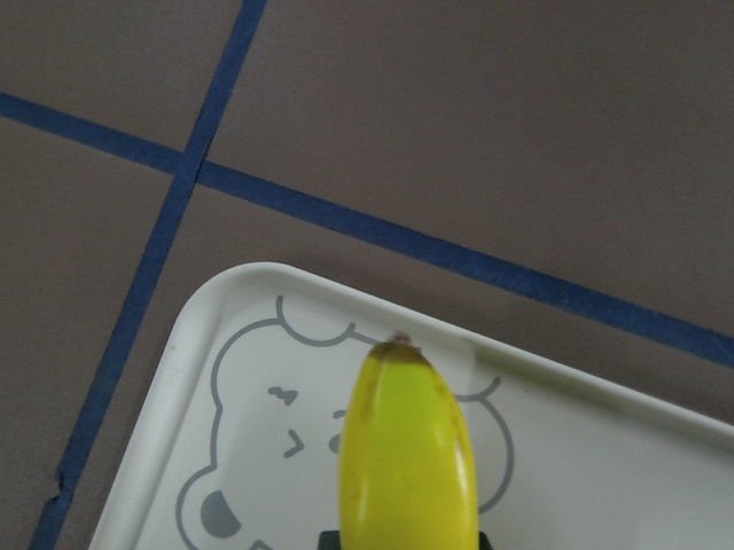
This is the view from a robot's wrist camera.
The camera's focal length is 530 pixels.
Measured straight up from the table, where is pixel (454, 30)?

0.000 m

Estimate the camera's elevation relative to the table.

0.194 m

